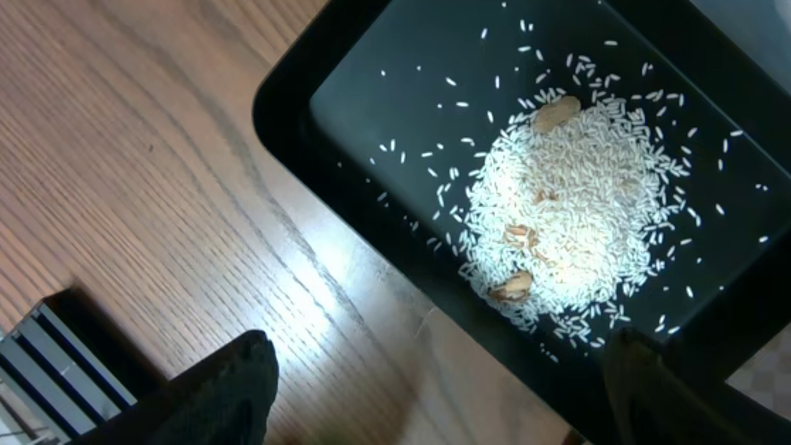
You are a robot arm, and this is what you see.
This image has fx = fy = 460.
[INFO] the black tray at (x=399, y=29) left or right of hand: Left
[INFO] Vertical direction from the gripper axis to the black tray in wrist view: Up
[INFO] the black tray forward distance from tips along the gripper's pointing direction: 201 mm
